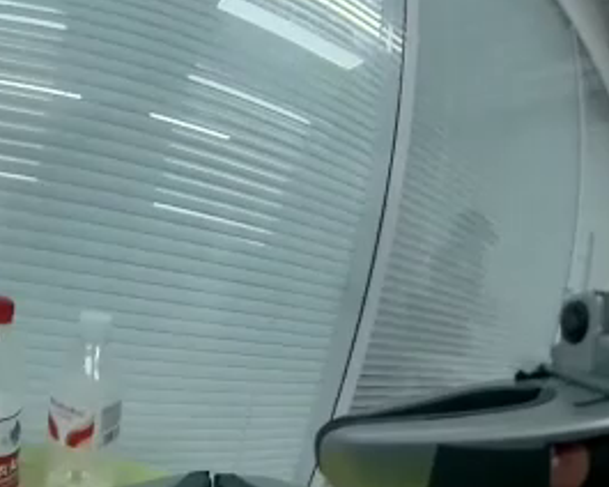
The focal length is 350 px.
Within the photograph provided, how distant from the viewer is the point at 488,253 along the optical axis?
2.991ft

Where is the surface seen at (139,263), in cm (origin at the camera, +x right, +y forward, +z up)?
(-22.7, 44.3, -2.3)

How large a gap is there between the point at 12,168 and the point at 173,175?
0.717ft

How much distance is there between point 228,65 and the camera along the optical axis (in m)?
0.51

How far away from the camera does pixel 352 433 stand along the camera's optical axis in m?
0.12

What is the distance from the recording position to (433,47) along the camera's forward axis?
76.8 cm

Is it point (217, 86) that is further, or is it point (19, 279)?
point (217, 86)

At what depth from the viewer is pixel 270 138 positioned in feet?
1.82

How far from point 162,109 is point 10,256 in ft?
0.95

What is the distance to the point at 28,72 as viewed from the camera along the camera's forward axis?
34.6 centimetres

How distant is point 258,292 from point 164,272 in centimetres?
16.1

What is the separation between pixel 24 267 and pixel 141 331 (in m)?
0.19

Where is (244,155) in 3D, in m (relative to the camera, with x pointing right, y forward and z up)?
(-0.087, 0.530, 0.137)

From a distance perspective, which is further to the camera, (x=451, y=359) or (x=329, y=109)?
(x=451, y=359)

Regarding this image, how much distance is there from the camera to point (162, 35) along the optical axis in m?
0.45

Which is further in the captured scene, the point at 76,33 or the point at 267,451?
the point at 267,451

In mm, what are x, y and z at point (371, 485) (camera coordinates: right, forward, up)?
(28, 108, -84)

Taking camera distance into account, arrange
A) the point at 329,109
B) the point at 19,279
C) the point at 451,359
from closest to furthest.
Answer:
the point at 19,279 → the point at 329,109 → the point at 451,359

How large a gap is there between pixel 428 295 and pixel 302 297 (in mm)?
322

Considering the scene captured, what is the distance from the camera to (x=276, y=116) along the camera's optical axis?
0.56m

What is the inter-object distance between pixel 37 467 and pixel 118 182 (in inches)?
15.51

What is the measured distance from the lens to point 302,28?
0.58 meters

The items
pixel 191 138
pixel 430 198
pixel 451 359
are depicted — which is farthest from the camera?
pixel 451 359
